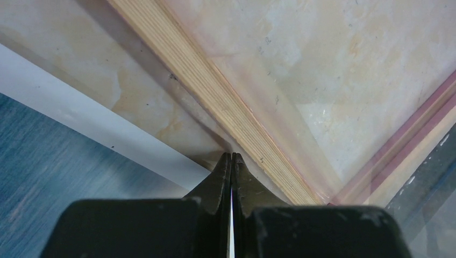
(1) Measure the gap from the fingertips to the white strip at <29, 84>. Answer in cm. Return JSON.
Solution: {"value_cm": 10.7}
